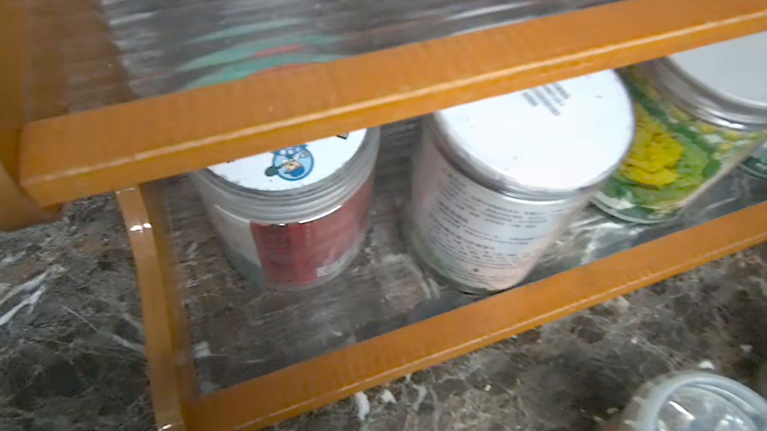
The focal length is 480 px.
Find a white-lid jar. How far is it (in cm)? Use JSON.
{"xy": [286, 202], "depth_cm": 18.2}
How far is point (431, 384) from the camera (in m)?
0.250
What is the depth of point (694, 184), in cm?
24.9
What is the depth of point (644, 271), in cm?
26.3
